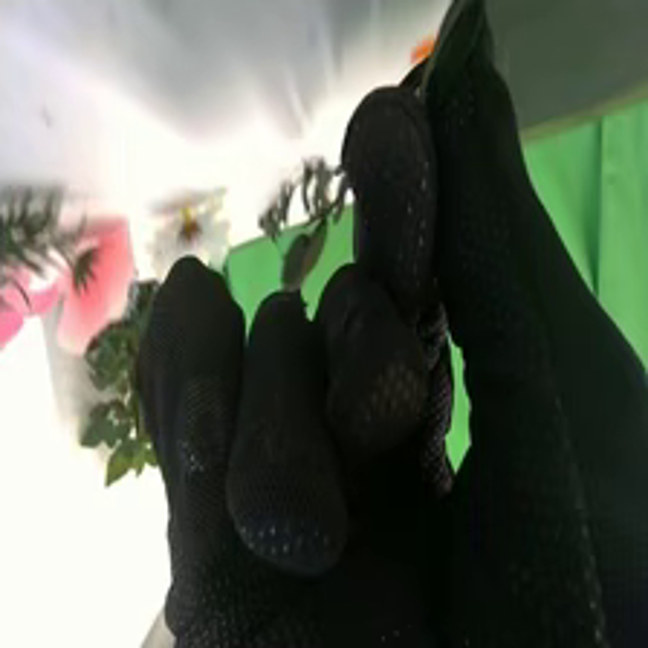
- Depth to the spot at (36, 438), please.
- 240.4 centimetres
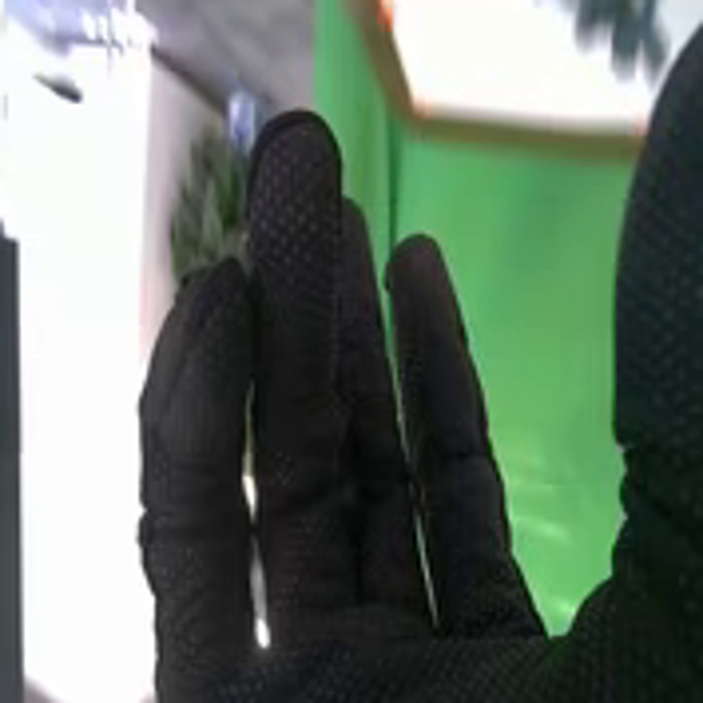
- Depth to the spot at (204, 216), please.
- 292.5 centimetres
